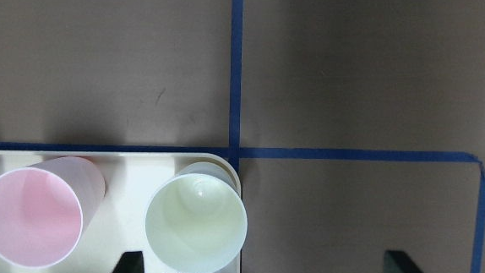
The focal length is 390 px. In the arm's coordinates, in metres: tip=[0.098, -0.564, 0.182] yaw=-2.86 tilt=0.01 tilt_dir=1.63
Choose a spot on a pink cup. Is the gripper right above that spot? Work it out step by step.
Pink cup: pixel (38, 207)
Where the gripper would land: (251, 158)
Offset right in the image ≈ -0.173 m
Offset up in the image ≈ -0.030 m
Image right, in the arm's axes = (cos(yaw), sin(yaw)) = (cos(-2.86), sin(-2.86)) = (-0.961, -0.278)
Image up, in the arm's axes = (-sin(yaw), cos(yaw)) = (0.278, -0.961)
Move = offset right × image right + offset up × image up = -0.173 × (-0.961, -0.278) + (-0.030) × (0.278, -0.961) = (0.158, 0.077) m
Goal = tip + move = (0.098, -0.564) + (0.158, 0.077) = (0.256, -0.487) m
Distance to move = √(0.158² + 0.077²) = 0.176 m
Lined up (within 0.02 m)? 0.176 ≥ 0.02, so no
